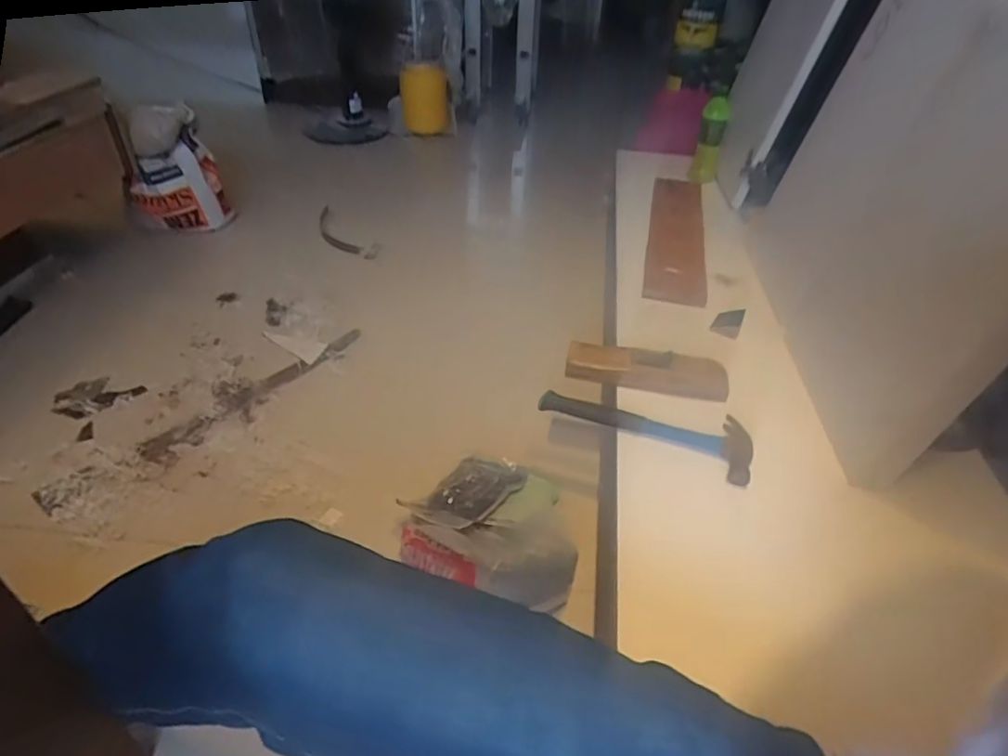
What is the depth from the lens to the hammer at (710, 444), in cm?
80.6
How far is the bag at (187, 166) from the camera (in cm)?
146.9
